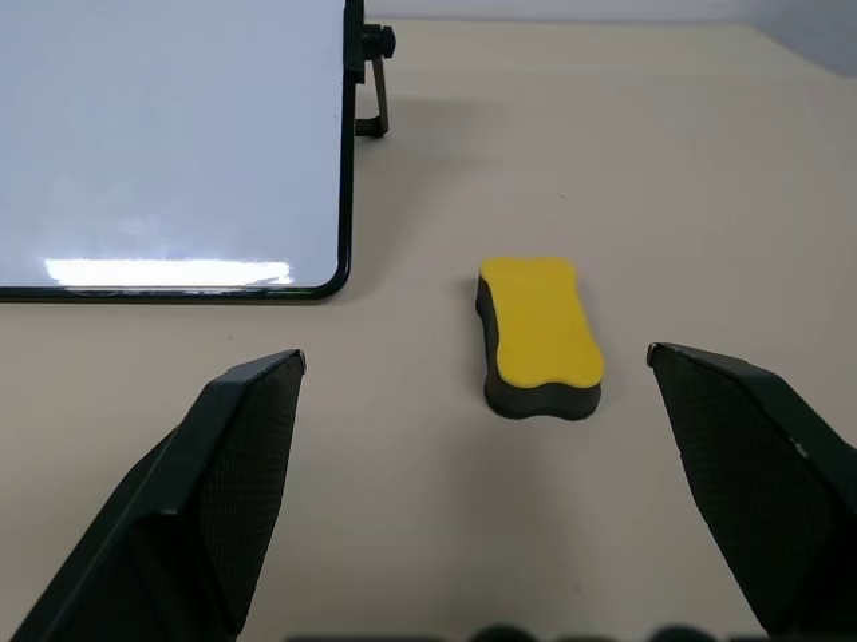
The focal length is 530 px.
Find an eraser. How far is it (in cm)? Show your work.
Location: (538, 335)
Endpoints: (484, 343), (592, 333)
Size in pixels = sqrt((592 - 484)^2 + (343 - 333)^2) = 108 px
True size: about 3.9 cm
Distance from the camera = focal length * true size / size in pixels = 530 * 3.9 / 108 = 19.1 cm
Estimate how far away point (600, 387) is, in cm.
17.9
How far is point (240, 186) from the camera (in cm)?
21.1
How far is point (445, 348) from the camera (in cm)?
20.1
